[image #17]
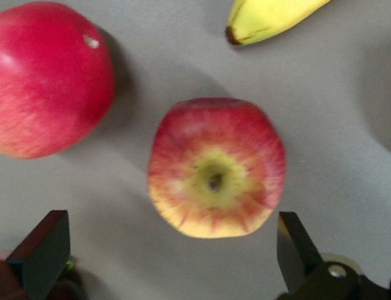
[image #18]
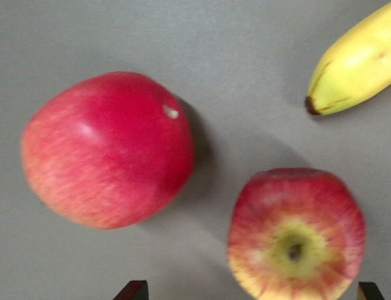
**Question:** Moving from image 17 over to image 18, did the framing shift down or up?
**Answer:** Up.

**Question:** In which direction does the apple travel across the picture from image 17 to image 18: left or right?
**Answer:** Right.

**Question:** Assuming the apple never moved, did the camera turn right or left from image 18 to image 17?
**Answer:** Right.

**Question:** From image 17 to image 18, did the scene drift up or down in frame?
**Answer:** Down.

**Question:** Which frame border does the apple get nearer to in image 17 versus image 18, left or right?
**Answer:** Left.

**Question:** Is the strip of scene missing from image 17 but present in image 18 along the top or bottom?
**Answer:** Top.

